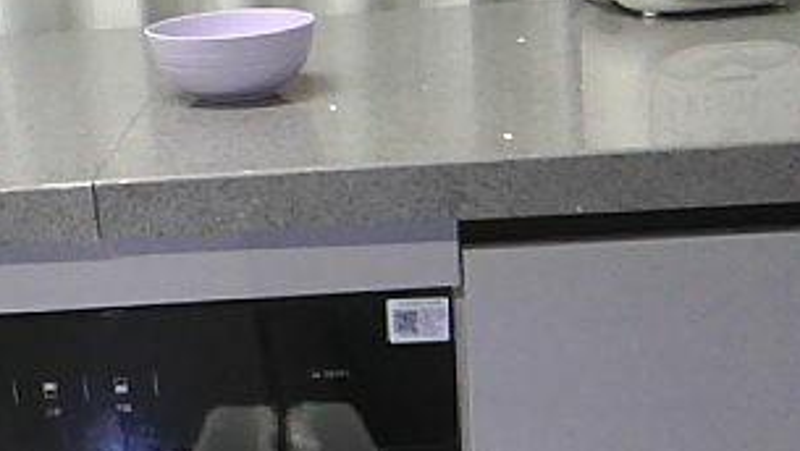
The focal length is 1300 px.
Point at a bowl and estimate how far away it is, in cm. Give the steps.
Location: (242, 53)
Opposite edges: (153, 55), (305, 55)
Apparent size = 305 - 153 = 152 px
Physical size: about 11.4 cm
Depth = focal length * physical size / apparent size = 1300 * 11.4 / 152 = 97.5 cm
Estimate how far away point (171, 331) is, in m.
0.84
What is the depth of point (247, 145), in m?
0.86
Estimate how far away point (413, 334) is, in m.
0.84
